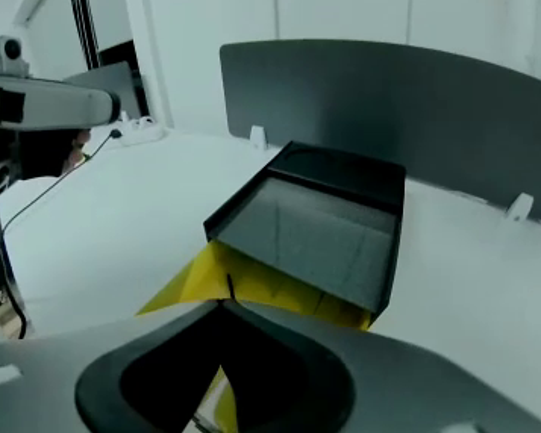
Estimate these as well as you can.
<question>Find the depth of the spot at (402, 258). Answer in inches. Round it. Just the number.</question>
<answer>13</answer>
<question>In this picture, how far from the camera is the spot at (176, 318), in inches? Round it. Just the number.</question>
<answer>4</answer>
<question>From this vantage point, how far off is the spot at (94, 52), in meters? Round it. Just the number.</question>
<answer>0.95</answer>
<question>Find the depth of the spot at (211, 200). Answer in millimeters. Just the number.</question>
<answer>417</answer>
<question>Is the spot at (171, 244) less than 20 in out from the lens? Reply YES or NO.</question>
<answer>YES</answer>
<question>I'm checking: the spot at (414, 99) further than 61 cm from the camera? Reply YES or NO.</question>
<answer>NO</answer>
